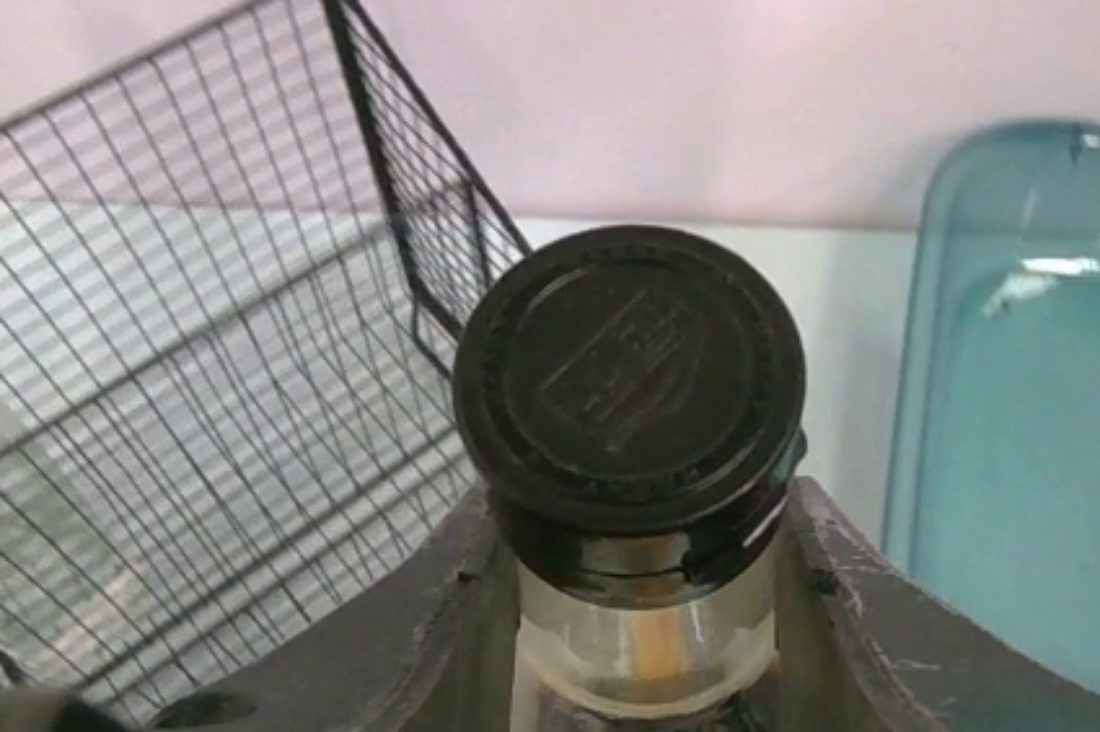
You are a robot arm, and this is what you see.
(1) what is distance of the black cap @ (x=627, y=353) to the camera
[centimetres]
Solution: around 10.2 centimetres
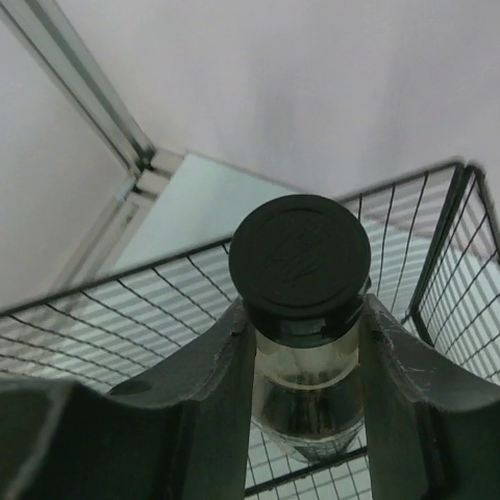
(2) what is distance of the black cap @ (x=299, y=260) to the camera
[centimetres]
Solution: around 9.9 centimetres
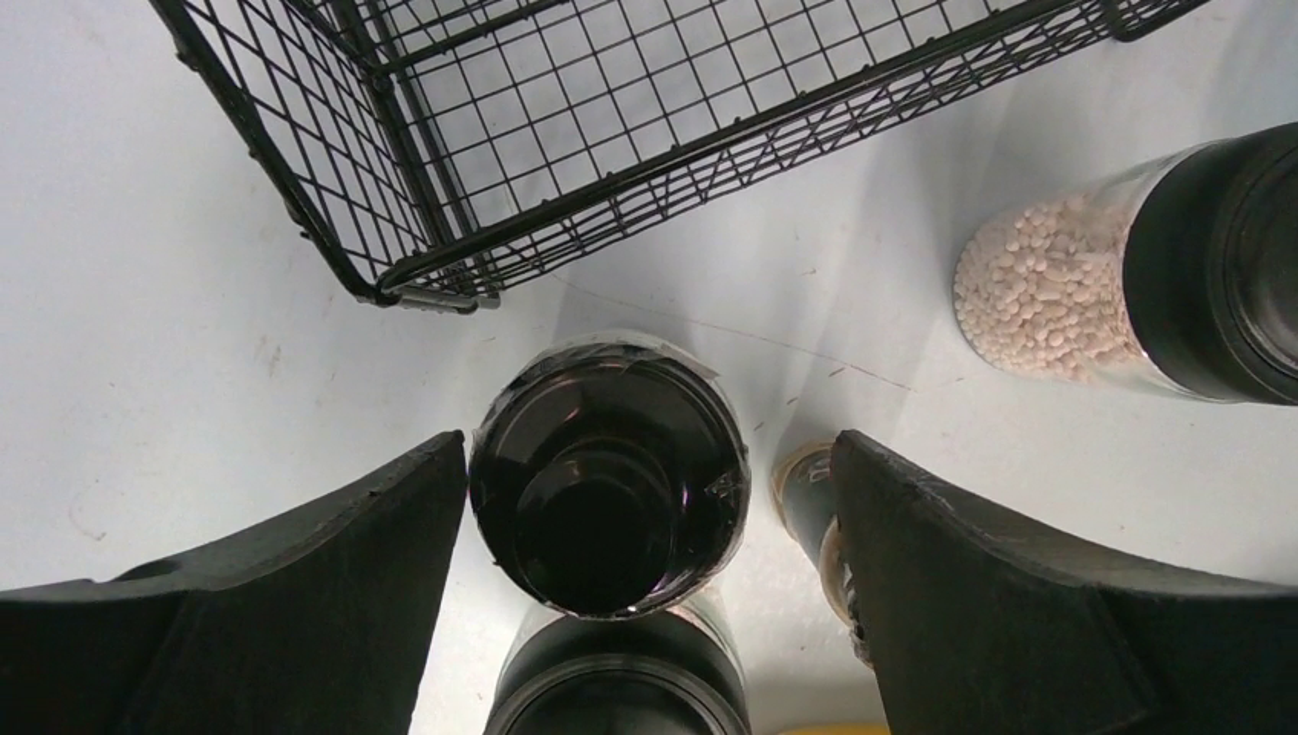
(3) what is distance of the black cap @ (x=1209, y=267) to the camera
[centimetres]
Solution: around 13.6 centimetres
